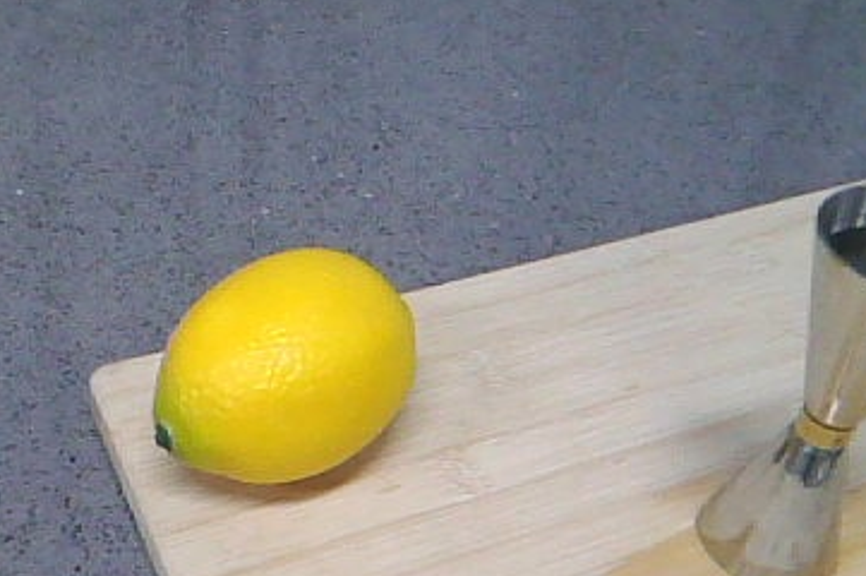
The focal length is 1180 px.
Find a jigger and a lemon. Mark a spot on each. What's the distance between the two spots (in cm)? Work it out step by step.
Jigger: pixel (862, 385), depth ≈ 30.0 cm
Lemon: pixel (286, 363), depth ≈ 33.2 cm
Offset in the image plane ≈ 14.5 cm
Depth offset = 33.2 - 30.0 = 3.2 cm
Straight-line distance = √(offset in the image plane² + depth offset²) = √(14.5² + 3.2²) = 14.8 cm
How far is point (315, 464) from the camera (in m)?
0.348
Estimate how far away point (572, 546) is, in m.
0.359
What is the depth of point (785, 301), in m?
0.447
